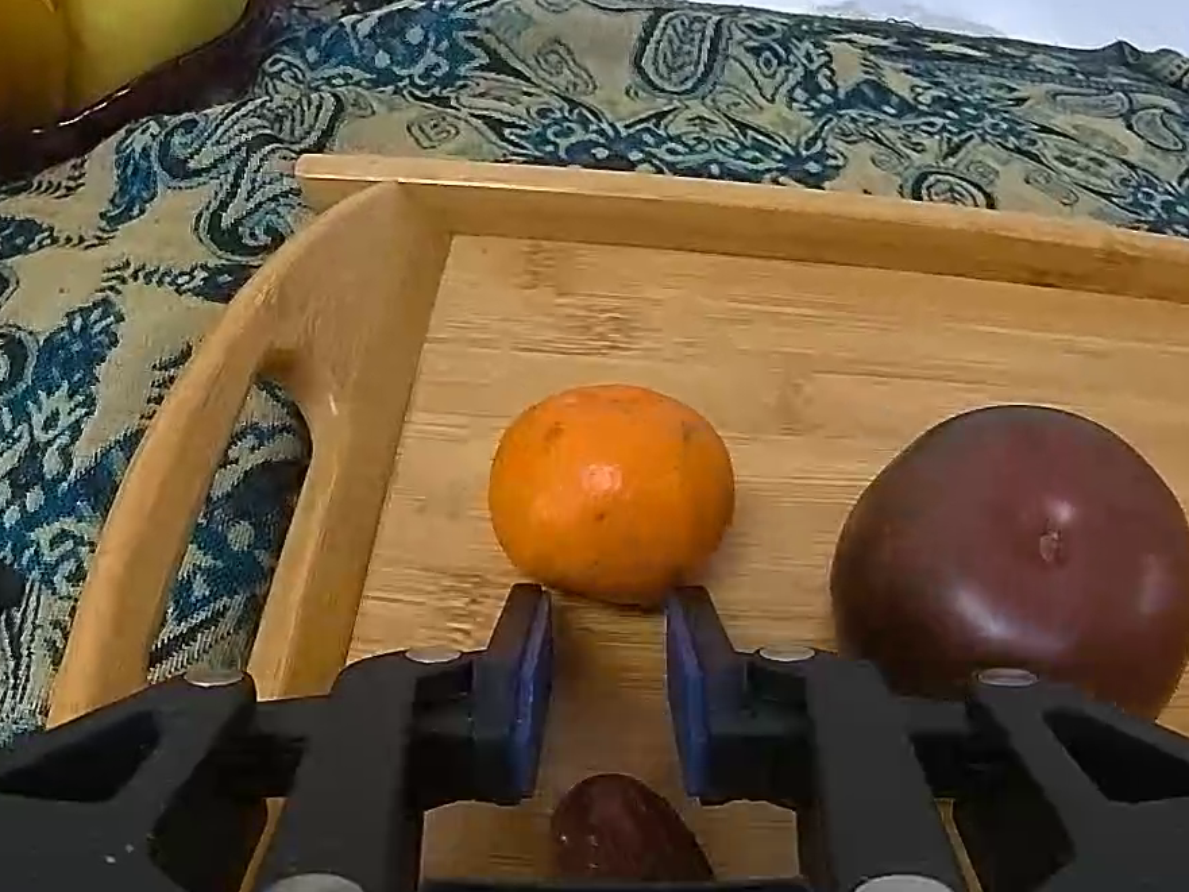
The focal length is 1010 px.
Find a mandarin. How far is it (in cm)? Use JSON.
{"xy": [610, 491], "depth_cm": 15.7}
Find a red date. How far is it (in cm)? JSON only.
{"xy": [628, 827], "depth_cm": 13.0}
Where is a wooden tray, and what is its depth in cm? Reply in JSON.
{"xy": [891, 217], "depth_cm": 25.8}
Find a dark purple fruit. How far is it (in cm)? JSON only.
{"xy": [1019, 555], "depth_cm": 14.0}
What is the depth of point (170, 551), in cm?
14.8
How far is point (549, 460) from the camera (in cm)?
16.1
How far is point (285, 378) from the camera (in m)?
0.196
